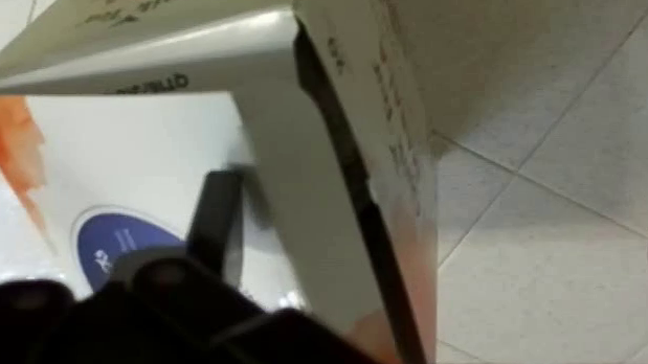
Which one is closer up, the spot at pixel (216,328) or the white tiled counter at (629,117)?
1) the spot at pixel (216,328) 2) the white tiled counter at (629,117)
1

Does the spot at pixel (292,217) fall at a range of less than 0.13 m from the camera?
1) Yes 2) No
2

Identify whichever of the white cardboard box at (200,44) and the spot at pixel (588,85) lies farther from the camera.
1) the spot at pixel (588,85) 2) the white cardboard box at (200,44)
1

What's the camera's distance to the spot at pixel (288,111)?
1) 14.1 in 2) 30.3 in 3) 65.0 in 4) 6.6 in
4

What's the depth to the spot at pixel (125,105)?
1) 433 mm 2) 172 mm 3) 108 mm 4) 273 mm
2

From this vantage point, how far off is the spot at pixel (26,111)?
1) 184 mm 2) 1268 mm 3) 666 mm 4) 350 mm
1

